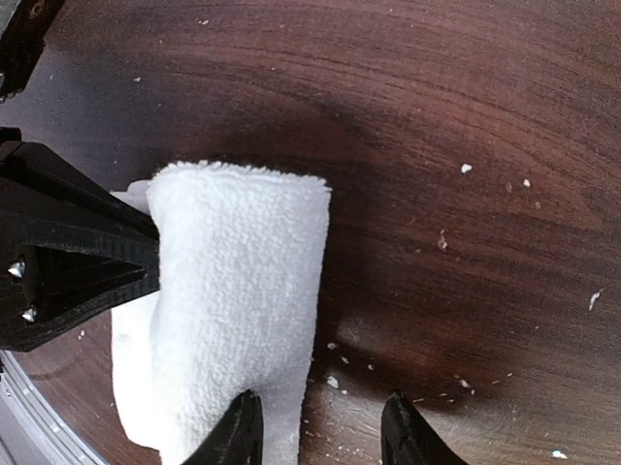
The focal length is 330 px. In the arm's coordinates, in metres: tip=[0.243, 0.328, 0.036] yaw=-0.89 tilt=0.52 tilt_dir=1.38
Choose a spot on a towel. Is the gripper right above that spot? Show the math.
Towel: pixel (225, 329)
Going straight down, the gripper lands at: (343, 373)
Gap right in the image: about -0.023 m
Gap up in the image: about 0.027 m
Image right, in the arm's axes = (cos(yaw), sin(yaw)) = (cos(-0.89), sin(-0.89)) = (0.629, -0.777)
Image up, in the arm's axes = (-sin(yaw), cos(yaw)) = (0.777, 0.629)
Move = gap right * image right + gap up * image up = -0.023 * (0.629, -0.777) + 0.027 * (0.777, 0.629) = (0.007, 0.035) m
Goal = tip + move = (0.243, 0.328) + (0.007, 0.035) = (0.250, 0.363) m
Length of the move = sqrt(0.007^2 + 0.035^2) = 0.036 m
Lined up (within 0.02 m)? 0.036 >= 0.02, so no
